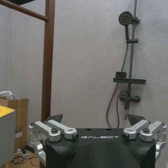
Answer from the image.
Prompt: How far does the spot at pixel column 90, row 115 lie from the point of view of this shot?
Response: 5 feet.

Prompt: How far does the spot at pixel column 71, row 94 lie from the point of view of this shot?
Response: 5 feet.

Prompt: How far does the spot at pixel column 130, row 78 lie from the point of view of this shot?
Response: 4 feet.

